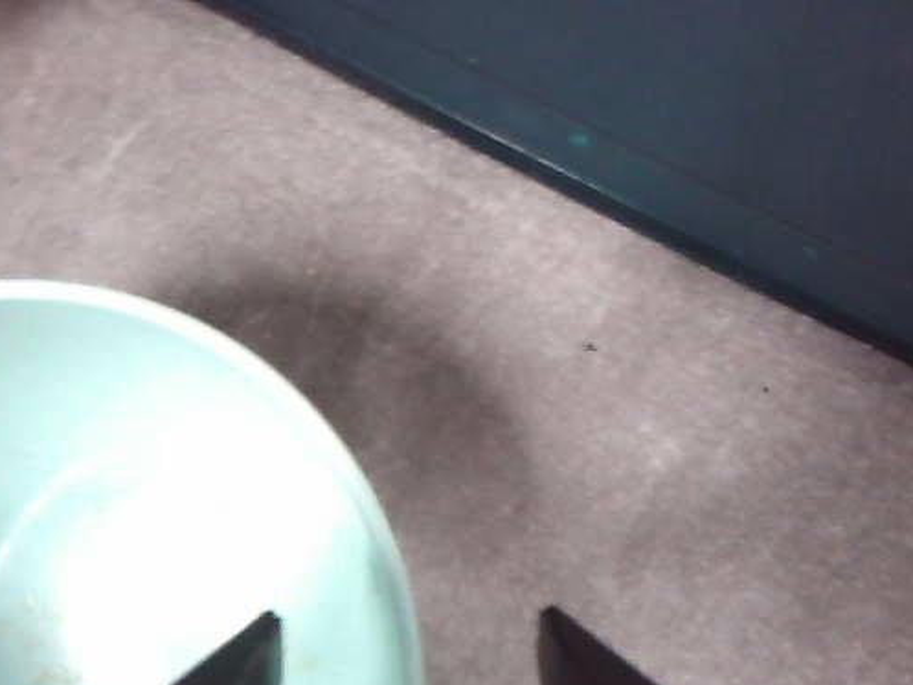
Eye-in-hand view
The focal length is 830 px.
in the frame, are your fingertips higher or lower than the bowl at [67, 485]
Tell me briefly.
The fingertips are lower in the frame.
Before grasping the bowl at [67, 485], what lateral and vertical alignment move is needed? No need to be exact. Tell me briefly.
7 cm to the left and 0 cm up.
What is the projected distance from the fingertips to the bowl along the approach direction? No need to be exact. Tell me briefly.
Looks like 5 cm.
